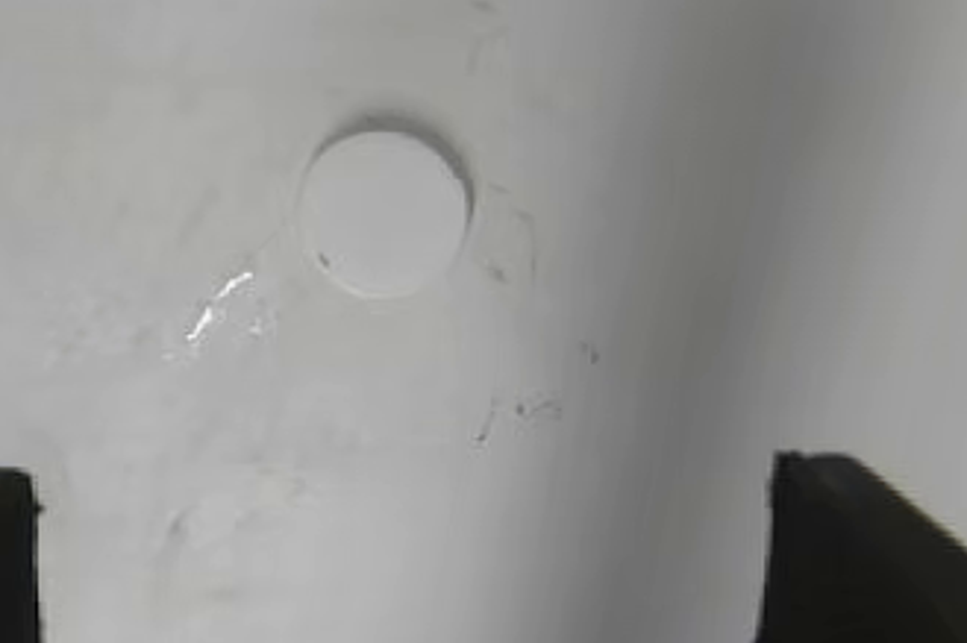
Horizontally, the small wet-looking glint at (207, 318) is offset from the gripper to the left.
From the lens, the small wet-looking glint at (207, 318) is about 0.336 m away.
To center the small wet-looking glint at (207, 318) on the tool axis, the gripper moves 0.043 m left and 0.077 m down.
